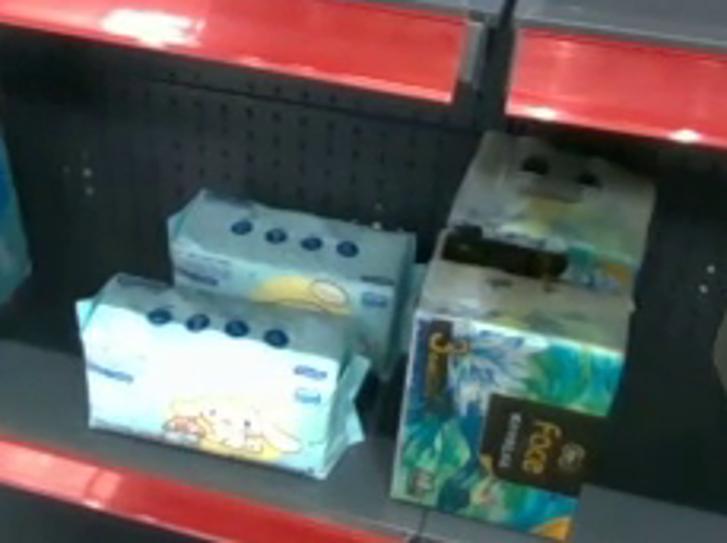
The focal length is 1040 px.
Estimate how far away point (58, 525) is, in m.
1.22
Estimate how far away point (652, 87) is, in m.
0.47
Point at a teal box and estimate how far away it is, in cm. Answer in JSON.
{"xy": [226, 379], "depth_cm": 76.4}
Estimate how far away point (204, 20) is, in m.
0.53
